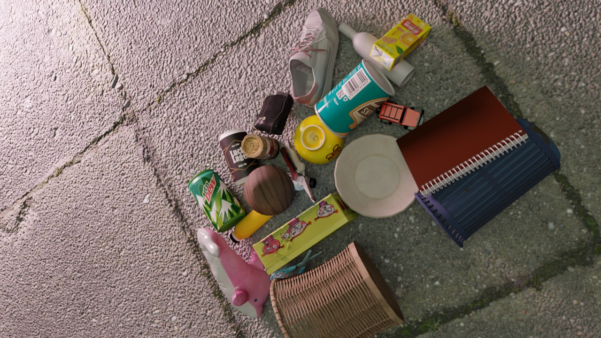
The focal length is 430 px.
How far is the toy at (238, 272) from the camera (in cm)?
101.4
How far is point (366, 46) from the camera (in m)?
0.93
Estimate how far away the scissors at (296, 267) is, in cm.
98.6
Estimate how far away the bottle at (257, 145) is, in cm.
101.1
